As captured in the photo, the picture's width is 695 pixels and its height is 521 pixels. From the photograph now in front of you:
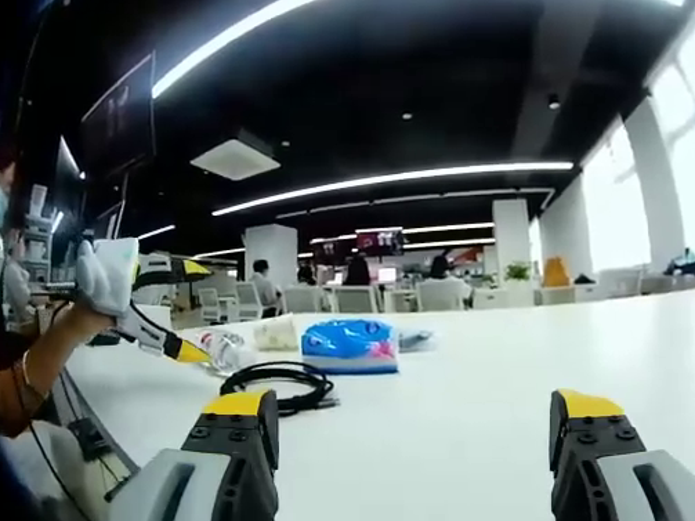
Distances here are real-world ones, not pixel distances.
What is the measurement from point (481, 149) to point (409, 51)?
1978mm

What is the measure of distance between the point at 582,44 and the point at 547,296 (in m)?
2.641

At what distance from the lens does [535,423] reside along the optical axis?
0.166 metres

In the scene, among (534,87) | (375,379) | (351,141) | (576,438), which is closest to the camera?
(576,438)

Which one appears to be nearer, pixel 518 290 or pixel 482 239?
pixel 518 290

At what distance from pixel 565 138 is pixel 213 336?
425.4cm

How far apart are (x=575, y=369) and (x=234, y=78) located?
10.385 feet

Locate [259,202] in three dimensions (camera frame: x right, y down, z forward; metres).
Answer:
(-1.532, -0.972, 4.794)

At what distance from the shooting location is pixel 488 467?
0.424 feet

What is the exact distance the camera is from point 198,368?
0.401m

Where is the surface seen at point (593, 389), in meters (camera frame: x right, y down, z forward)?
(0.230, 0.128, 0.188)

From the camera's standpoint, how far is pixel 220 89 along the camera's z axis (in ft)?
8.049

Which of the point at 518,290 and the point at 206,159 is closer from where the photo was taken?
the point at 518,290

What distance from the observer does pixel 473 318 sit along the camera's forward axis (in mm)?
879

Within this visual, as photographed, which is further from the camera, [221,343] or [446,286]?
[446,286]

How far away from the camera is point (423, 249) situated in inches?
199.36

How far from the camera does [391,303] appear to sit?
3.189 meters

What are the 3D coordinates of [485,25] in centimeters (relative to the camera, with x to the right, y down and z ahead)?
(97.5, -189.7, 157.8)

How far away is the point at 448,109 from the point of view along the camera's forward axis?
280.8cm

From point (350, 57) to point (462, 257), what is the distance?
12.622 ft

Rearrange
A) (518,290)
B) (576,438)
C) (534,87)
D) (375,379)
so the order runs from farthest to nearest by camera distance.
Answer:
(518,290)
(534,87)
(375,379)
(576,438)

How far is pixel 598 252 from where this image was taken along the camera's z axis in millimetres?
2580

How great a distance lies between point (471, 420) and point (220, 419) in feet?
0.656
